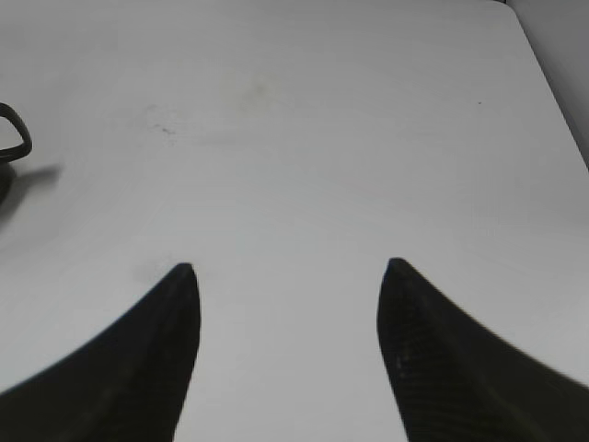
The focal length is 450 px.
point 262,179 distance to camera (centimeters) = 40.9
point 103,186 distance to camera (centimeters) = 39.9
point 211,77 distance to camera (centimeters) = 49.6
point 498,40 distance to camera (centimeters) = 54.9
